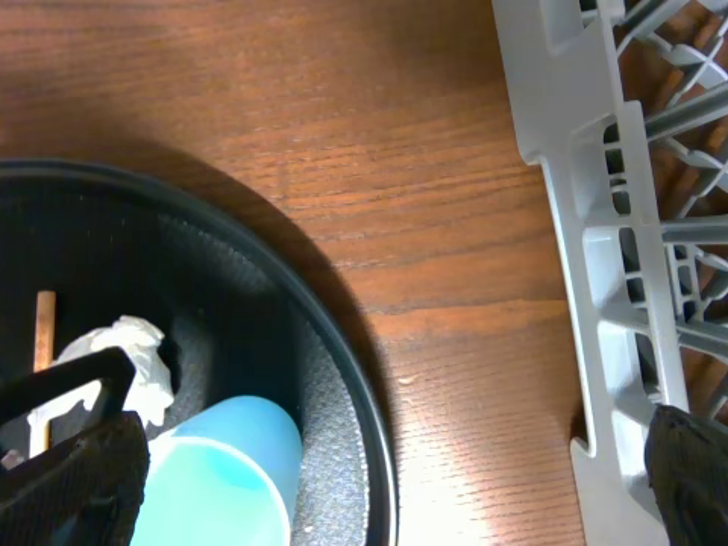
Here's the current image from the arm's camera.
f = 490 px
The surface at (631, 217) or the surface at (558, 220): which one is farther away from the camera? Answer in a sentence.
Of the surface at (631, 217) and the surface at (558, 220), the camera is farther from the surface at (558, 220).
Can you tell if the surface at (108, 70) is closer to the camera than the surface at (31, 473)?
No.
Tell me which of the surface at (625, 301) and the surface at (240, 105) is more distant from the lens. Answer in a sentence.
Of the surface at (625, 301) and the surface at (240, 105), the one with the larger depth is the surface at (240, 105).
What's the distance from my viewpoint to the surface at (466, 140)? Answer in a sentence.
Seen from the camera, the surface at (466, 140) lies at a depth of 10.3 inches.
